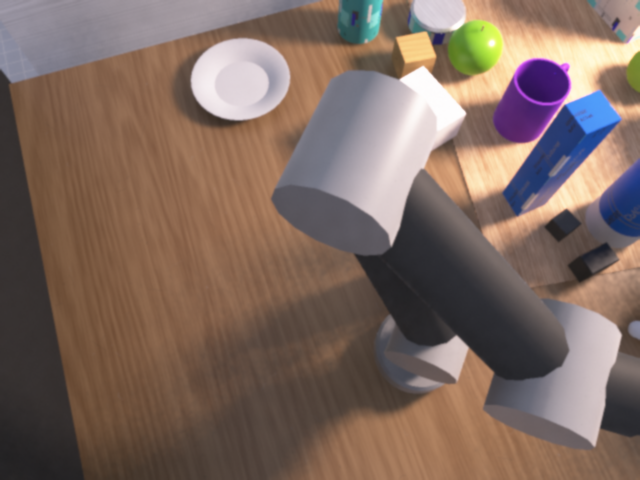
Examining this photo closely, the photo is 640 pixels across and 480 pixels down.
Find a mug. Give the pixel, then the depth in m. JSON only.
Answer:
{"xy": [525, 112], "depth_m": 0.762}

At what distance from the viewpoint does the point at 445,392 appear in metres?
0.698

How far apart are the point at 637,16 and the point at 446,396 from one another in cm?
63.2

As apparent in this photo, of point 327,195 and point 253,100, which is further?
point 253,100

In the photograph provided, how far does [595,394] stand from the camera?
0.394 meters

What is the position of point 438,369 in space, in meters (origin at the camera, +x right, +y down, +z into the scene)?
(0.117, 0.127, 0.563)

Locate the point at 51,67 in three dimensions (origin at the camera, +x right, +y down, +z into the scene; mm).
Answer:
(-528, -339, 1124)

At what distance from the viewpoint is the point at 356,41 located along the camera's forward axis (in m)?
0.878

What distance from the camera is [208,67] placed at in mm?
855

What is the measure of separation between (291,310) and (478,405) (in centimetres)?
25.7

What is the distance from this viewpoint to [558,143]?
2.080 ft

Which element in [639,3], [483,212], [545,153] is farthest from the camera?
[639,3]

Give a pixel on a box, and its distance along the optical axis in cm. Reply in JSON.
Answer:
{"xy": [561, 151], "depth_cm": 63.5}

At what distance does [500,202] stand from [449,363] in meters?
0.313

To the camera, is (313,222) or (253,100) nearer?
(313,222)

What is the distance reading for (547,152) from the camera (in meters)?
0.660

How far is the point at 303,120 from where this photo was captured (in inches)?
32.96

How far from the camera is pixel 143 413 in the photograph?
68.4 centimetres

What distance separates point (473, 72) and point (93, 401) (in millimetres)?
680
